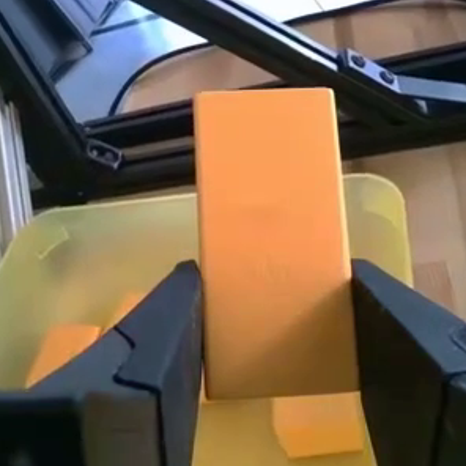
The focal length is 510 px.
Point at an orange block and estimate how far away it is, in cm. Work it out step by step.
Location: (274, 252)
Opposite edges: (266, 89), (282, 396)
Apparent span = √((282 − 266)² + (396 − 89)²) = 307 px
Physical span ≈ 6.1 cm
Depth = focal length × physical span ÷ apparent span = 510 × 6.1 ÷ 307 = 10.1 cm
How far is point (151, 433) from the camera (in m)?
0.061
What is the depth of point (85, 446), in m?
0.041
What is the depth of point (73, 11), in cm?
271.8
